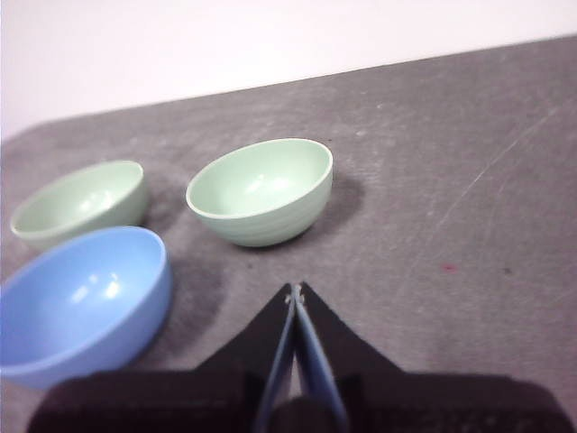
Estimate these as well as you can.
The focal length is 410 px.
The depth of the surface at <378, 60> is 71.7 cm.
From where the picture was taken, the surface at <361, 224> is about 36.1 cm away.
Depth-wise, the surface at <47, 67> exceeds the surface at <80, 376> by 63.0 cm.
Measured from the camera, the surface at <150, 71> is 83.5 cm away.
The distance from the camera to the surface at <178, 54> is 79.7 cm.
